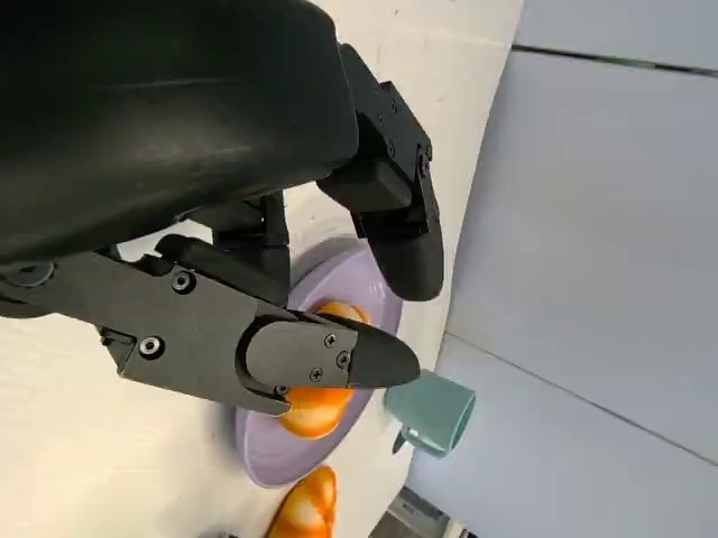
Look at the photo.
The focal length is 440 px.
the surface at (512,470) camera range: 0.718 m
distance between the plate at (266,460) and the mug at (431,413): 0.254 m
camera distance the mug at (431,413) minus the surface at (637,164): 0.075 m
viewer distance to the plate at (266,460): 0.342 m
